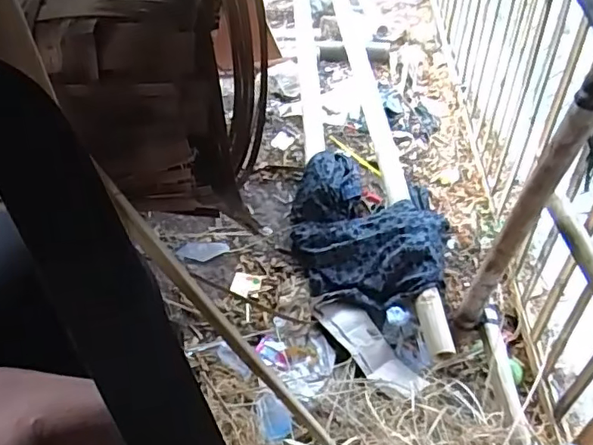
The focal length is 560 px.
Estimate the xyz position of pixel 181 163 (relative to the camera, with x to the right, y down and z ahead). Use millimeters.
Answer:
(-136, -70, 652)

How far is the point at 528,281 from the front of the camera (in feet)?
4.650

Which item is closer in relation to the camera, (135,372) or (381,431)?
(135,372)

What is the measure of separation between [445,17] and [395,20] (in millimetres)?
199

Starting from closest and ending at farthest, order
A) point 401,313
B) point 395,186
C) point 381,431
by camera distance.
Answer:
1. point 381,431
2. point 401,313
3. point 395,186

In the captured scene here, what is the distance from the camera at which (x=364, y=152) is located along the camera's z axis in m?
1.812

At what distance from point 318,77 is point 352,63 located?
15.4 centimetres

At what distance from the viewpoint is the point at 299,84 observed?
1.962m

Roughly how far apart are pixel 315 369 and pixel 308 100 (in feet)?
3.289

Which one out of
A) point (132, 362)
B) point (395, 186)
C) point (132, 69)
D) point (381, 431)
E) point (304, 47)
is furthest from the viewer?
point (304, 47)

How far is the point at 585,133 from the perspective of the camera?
93.8 centimetres

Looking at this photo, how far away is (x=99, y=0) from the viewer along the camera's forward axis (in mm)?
617

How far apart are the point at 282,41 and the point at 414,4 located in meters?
0.670

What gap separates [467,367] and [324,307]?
1.188 ft

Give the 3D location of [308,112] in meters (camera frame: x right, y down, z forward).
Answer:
(0.040, -0.372, 1.897)

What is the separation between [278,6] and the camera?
2.324 metres

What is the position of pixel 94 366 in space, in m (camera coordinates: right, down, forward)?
(-0.060, 0.043, 0.160)

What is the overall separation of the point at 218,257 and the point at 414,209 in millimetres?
518

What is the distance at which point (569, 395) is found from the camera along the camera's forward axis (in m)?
1.169

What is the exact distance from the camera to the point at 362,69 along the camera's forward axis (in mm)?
2053

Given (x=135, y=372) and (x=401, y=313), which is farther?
(x=401, y=313)

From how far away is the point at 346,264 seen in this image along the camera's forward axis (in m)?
1.394
